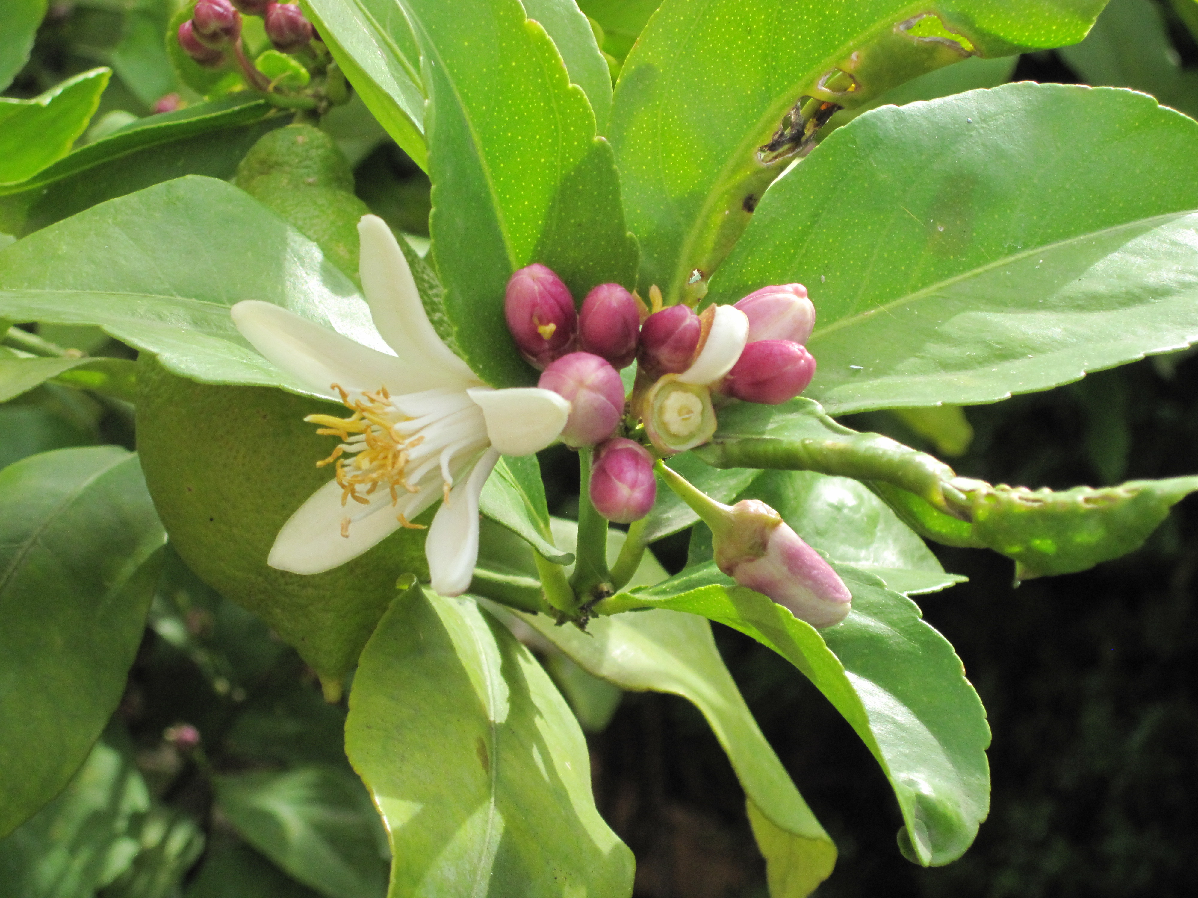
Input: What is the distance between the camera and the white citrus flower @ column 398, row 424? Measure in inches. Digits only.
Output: 7.5
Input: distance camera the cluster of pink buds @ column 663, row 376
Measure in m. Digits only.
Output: 0.189
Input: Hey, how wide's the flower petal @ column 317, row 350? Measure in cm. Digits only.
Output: 0.7
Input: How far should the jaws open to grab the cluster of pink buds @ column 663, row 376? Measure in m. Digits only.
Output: 0.034
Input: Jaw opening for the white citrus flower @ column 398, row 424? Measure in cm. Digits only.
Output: 4.8
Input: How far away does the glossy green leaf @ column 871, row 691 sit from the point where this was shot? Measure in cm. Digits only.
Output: 19.9
